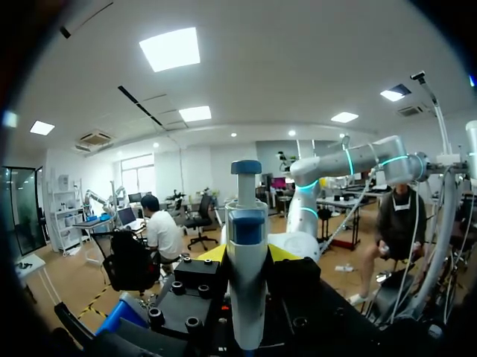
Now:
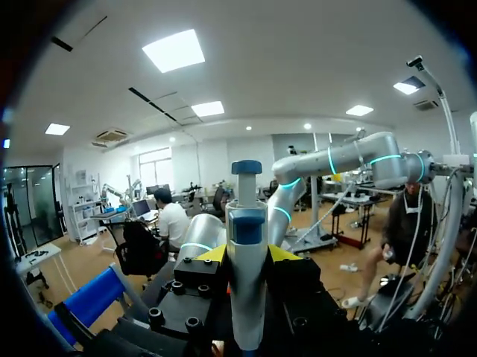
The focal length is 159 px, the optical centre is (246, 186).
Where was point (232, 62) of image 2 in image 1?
[227, 65]
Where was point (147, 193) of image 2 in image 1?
[130, 201]
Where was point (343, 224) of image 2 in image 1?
[332, 227]
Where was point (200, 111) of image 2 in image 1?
[187, 115]
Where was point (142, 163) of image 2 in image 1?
[124, 169]
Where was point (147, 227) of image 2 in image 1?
[135, 237]
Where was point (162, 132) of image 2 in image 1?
[146, 136]
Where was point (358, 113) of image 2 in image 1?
[343, 120]
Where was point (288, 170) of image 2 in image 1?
[308, 171]
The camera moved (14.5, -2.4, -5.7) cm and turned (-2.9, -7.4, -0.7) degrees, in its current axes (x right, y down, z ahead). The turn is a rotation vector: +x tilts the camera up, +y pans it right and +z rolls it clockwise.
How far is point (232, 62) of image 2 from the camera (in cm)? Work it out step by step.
In image 1: (227, 65)
Lens distortion: too large to triangulate
Depth by eye ≈ 153.7 cm
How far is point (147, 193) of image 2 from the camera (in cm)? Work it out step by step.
In image 1: (130, 201)
Lens distortion: too large to triangulate
Depth by eye ≈ 517.7 cm
